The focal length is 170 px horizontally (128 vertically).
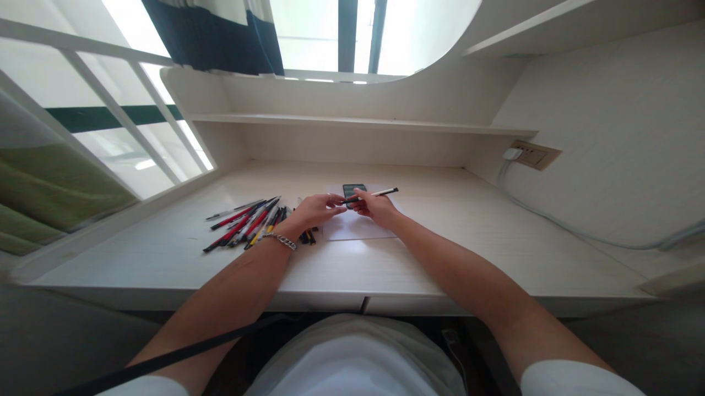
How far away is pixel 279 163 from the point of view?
83.6 cm

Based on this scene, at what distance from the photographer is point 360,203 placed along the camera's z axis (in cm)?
40.1

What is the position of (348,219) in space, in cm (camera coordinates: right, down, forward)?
(-1.2, 7.5, 42.5)

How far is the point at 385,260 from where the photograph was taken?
318 millimetres

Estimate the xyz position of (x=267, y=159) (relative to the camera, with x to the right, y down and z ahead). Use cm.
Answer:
(-41.1, -23.5, 81.7)

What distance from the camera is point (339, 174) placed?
90.1 cm

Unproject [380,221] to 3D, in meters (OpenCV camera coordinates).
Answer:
(0.054, 0.068, 0.354)

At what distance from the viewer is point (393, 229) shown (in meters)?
0.336

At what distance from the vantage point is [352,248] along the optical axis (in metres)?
0.338

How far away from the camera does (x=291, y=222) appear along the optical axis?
0.970ft

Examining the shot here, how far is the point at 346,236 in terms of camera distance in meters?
0.367

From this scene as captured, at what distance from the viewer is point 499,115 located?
62.6 cm
